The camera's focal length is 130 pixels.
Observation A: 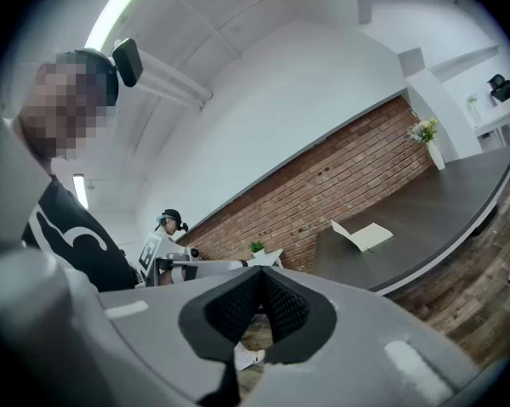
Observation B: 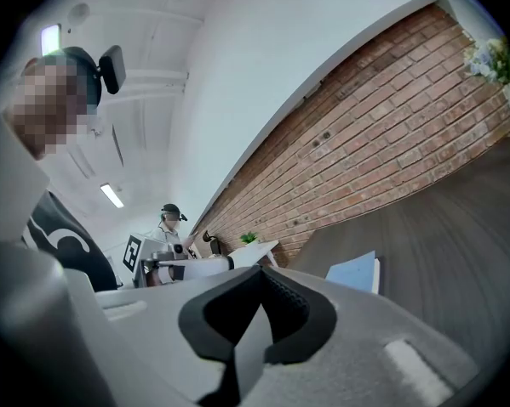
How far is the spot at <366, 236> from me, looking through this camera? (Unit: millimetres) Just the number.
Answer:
369
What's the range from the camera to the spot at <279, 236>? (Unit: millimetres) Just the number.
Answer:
1012
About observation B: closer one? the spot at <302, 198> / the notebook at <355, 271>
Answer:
notebook at <355, 271>
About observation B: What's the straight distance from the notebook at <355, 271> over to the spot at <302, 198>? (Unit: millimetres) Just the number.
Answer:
553
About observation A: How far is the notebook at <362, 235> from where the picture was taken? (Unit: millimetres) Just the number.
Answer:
506
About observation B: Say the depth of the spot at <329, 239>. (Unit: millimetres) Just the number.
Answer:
531
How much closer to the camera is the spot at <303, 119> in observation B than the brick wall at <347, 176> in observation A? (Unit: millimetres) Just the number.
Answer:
284
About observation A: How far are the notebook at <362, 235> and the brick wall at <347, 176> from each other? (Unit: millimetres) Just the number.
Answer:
561
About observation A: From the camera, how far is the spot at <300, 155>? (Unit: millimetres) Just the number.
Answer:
1042
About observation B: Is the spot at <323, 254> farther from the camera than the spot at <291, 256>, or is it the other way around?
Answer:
spot at <291, 256>
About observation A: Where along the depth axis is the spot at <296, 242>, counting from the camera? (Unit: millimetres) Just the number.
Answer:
1113
